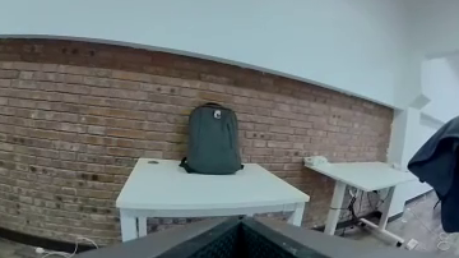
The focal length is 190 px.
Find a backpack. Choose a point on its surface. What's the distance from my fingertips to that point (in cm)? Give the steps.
Where the fingertips would meet: pixel (247, 213), depth ≈ 11.0 cm
Backpack: pixel (213, 139), depth ≈ 101.4 cm
Ahead = object depth - fingertip depth = 101.4 - 11.0 = 90.4 cm
Right of the fingertips ≈ -11.8 cm
Down from the fingertips ≈ 2.6 cm
Distance = sqrt(ahead^2 + right^2 + down^2) = sqrt(90.4^2 + (-11.8)^2 + 2.6^2) = 91.2 cm
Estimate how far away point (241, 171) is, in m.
1.12
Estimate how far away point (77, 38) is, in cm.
85.0
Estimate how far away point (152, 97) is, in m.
1.12
